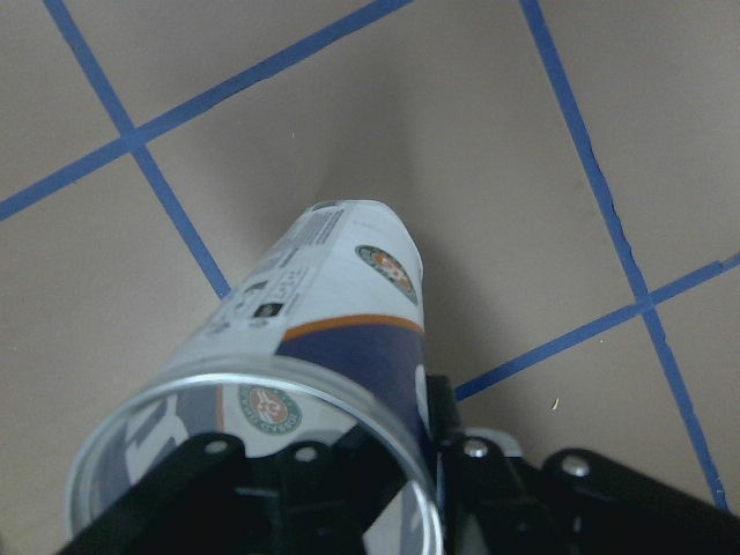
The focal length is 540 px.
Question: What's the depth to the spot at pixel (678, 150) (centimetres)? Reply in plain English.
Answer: Relative to the camera, the spot at pixel (678, 150) sits at a depth of 32.8 centimetres.

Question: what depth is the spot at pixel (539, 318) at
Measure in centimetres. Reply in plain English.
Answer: Measured from the camera, the spot at pixel (539, 318) is 34.9 centimetres away.

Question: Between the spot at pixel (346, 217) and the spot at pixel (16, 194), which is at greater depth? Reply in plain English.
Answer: Of the spot at pixel (346, 217) and the spot at pixel (16, 194), the camera is farther from the spot at pixel (16, 194).

